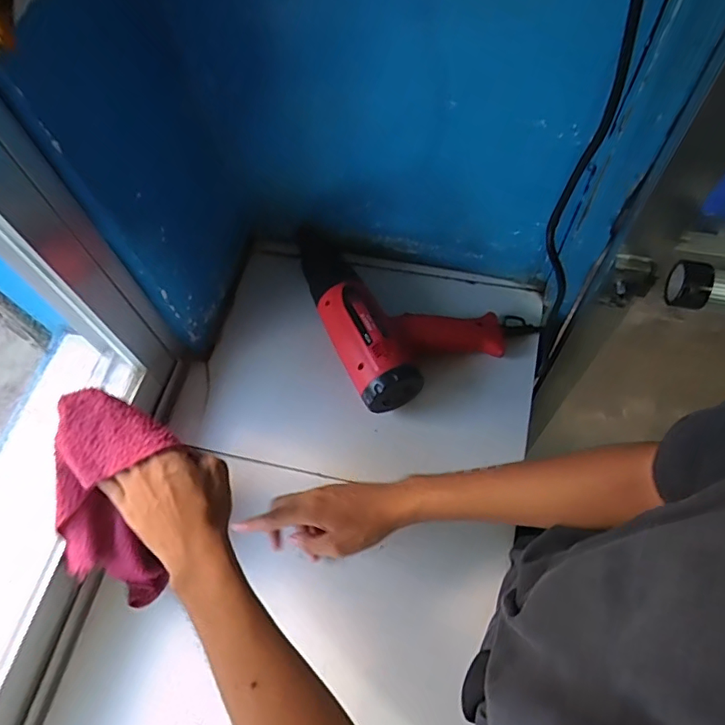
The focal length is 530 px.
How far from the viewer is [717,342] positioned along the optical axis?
1.46m

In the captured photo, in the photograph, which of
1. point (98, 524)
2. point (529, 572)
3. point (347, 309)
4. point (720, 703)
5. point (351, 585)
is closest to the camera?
point (720, 703)

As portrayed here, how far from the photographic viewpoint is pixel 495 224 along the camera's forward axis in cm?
63.1

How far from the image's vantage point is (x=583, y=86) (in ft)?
1.47

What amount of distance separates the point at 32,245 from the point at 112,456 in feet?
0.57

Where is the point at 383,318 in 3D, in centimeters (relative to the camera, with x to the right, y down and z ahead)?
(2.5, -5.0, 61.2)

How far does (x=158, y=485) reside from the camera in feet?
1.41

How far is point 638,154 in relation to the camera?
46.8 cm

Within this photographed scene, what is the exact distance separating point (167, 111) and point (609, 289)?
0.50m

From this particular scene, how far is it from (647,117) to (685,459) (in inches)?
11.16

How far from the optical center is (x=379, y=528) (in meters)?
0.49

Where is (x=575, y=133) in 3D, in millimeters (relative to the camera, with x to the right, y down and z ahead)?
(198, -212, 497)

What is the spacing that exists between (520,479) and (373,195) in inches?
14.85

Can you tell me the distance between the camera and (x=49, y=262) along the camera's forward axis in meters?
0.43

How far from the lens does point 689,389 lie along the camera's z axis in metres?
1.54

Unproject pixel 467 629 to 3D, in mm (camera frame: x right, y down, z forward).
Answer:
(107, 272, 533)

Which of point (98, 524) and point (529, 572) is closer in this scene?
point (529, 572)

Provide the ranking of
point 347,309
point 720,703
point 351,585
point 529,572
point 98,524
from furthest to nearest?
point 347,309 → point 351,585 → point 98,524 → point 529,572 → point 720,703

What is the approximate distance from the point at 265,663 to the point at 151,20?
53.9cm

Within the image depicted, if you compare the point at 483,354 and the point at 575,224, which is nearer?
the point at 575,224

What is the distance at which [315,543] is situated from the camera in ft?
1.67

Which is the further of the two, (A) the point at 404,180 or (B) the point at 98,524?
(A) the point at 404,180

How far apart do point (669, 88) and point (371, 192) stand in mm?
321
